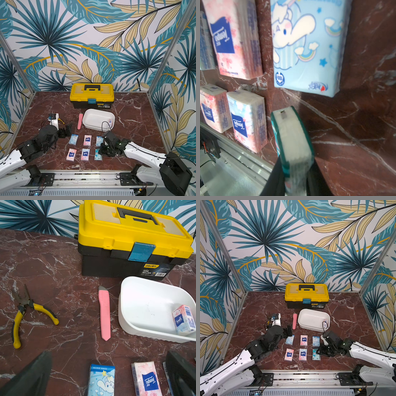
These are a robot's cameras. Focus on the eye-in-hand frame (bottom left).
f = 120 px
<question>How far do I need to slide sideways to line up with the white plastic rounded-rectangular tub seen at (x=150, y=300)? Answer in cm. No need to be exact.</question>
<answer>15 cm right</answer>
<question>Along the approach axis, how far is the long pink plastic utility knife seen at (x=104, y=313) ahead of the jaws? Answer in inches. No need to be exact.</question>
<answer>9 in</answer>
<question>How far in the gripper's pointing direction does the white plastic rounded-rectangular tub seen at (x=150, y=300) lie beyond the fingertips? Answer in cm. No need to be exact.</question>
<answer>30 cm</answer>
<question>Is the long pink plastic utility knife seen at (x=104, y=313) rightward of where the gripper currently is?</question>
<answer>nope</answer>
